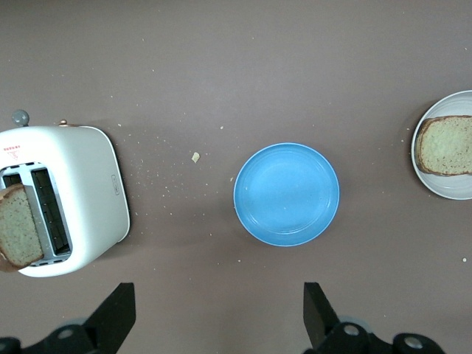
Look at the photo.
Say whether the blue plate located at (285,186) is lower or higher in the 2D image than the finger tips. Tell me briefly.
The blue plate located at (285,186) is higher in the 2D image.
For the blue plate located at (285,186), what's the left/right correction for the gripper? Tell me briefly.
Best guess: 10.1 centimetres right.
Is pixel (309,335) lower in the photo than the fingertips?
Yes.
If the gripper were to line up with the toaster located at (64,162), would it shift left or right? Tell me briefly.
That's left.
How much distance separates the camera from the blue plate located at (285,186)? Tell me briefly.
Maybe 55.0 centimetres.
